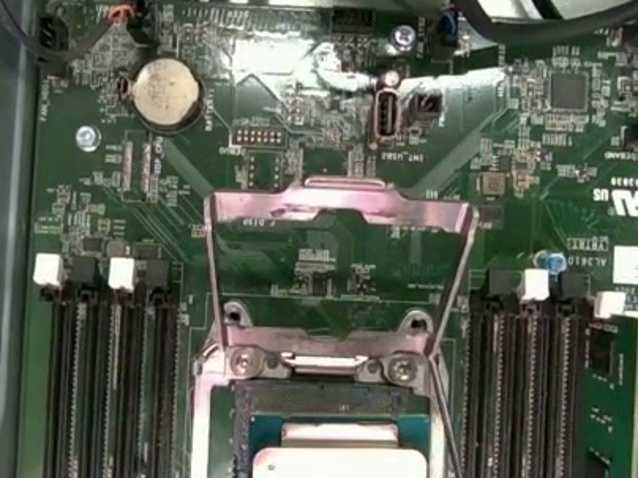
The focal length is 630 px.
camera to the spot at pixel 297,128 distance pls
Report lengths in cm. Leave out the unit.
19.2

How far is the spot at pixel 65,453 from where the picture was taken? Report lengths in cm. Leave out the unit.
18.2

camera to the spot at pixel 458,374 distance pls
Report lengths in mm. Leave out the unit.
189

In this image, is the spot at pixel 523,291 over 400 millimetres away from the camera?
No.

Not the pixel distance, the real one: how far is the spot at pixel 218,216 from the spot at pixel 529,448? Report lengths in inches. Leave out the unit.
4.7

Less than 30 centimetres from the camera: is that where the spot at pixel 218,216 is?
Yes.

